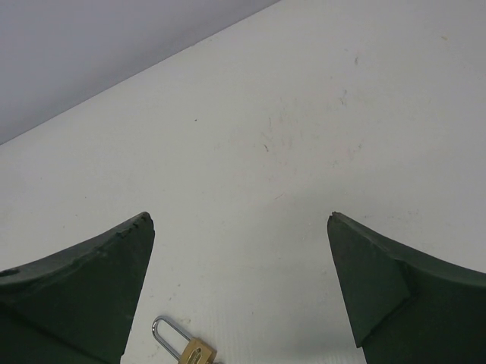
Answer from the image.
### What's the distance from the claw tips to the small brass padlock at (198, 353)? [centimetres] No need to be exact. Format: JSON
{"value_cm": 18}

